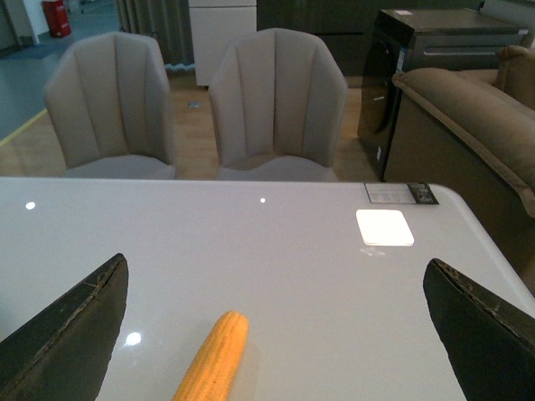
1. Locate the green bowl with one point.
no green bowl visible
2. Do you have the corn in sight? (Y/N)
Y
